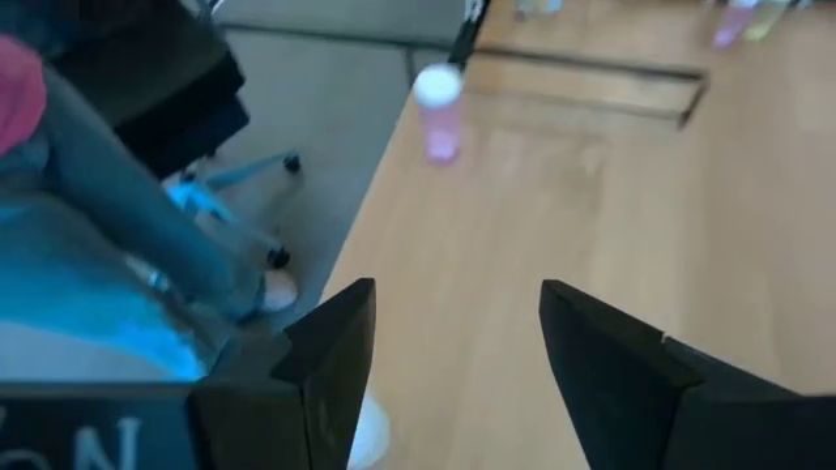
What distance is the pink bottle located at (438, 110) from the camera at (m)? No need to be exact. 0.25 m
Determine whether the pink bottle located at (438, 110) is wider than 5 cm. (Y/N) N
